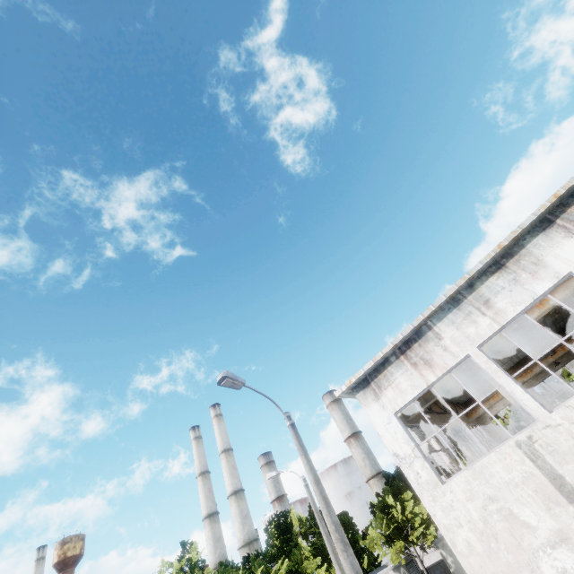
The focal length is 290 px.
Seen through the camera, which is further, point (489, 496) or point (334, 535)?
point (489, 496)

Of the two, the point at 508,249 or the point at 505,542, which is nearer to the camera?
the point at 505,542

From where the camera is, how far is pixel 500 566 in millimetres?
8297

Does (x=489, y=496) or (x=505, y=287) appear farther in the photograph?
(x=505, y=287)

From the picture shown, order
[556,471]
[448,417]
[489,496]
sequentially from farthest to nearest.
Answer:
1. [448,417]
2. [489,496]
3. [556,471]

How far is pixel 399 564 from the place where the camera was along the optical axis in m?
25.4

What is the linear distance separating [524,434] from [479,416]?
1891 centimetres

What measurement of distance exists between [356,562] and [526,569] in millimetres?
5153

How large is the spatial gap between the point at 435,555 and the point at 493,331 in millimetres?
29710

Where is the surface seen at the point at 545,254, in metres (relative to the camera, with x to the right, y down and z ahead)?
(8.90, -1.13, 9.88)

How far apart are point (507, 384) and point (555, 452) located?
202 centimetres

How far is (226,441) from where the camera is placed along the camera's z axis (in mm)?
48031

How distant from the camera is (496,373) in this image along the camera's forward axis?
384 inches

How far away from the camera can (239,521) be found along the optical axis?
39969 millimetres

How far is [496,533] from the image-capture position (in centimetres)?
856

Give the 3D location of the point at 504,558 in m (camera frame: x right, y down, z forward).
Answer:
(6.29, 7.84, 8.30)

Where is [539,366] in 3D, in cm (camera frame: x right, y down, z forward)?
(1798, 565, 2044)

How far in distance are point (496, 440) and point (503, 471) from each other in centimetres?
1838

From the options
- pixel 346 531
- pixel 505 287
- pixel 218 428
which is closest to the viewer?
pixel 505 287

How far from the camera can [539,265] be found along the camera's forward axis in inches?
389

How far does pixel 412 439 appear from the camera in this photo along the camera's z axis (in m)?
11.0

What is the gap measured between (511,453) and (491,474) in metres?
0.93

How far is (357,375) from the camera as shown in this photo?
12711 millimetres
